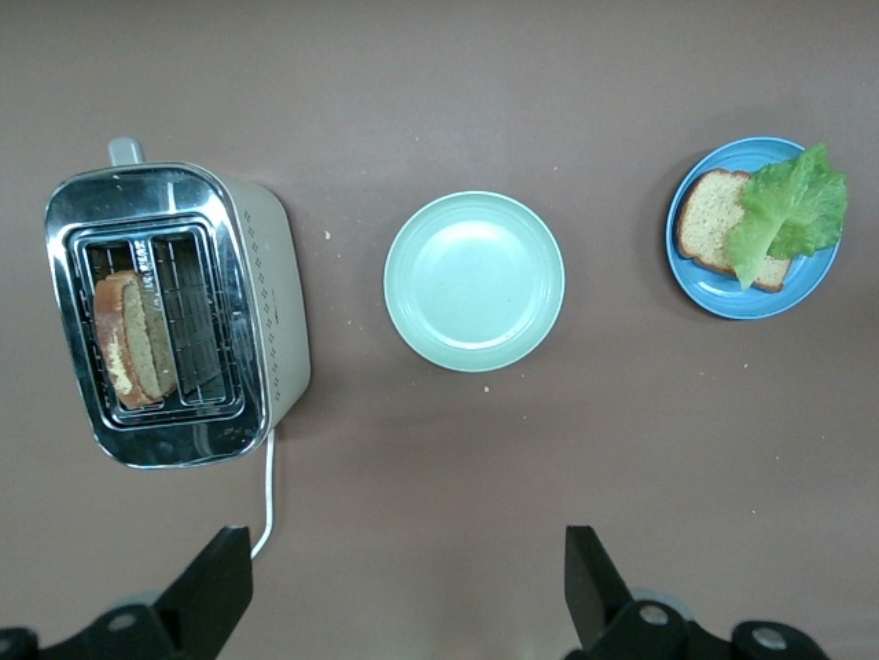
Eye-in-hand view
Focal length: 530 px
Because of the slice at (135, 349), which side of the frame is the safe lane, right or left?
Right
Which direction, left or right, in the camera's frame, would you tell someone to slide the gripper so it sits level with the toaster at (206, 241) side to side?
Left
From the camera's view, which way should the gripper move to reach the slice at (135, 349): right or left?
Left
